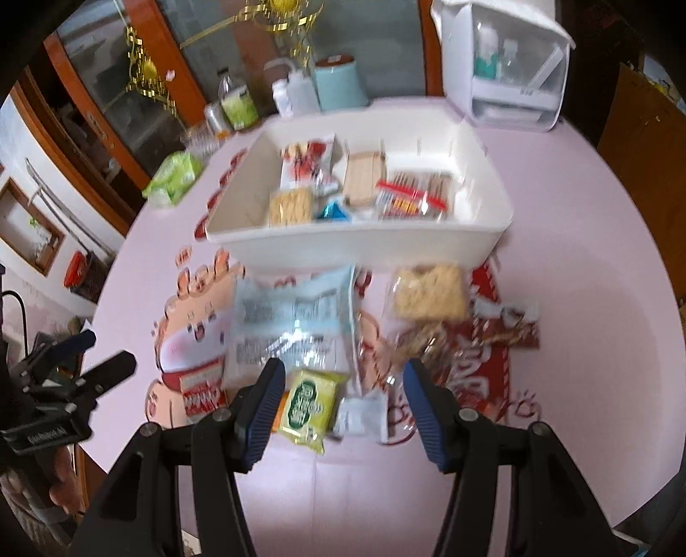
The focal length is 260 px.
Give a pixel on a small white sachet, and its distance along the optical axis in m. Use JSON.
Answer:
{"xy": [365, 414], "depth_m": 0.206}

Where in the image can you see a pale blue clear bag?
(296,321)

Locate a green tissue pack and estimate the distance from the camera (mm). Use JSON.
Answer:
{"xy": [174, 180], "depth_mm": 449}

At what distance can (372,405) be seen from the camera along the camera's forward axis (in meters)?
0.210

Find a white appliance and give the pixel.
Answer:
[506,64]

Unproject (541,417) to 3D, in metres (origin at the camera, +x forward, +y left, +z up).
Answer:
(0.182, -0.193, -0.121)

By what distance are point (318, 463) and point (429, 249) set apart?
22.7cm

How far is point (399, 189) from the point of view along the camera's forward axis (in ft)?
0.853

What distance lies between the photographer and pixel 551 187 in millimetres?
300

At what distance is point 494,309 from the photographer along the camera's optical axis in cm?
22.7

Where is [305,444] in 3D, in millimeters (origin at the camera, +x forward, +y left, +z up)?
(190, 31, -123)

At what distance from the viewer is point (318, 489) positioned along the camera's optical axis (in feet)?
0.642

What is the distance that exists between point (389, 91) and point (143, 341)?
0.759 metres

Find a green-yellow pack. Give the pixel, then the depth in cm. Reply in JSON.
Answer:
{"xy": [309, 405], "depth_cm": 20.0}

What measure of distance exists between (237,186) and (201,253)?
0.422ft

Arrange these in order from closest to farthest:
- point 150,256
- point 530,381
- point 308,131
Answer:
point 530,381 → point 308,131 → point 150,256

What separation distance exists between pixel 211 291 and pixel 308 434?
23.3cm

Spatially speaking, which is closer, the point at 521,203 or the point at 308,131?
the point at 521,203

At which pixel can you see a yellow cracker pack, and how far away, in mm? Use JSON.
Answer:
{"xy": [431, 291], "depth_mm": 235}

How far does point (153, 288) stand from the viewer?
354 millimetres

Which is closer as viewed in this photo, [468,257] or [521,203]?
[468,257]

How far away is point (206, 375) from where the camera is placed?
25.6 centimetres

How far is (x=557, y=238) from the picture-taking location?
262 millimetres
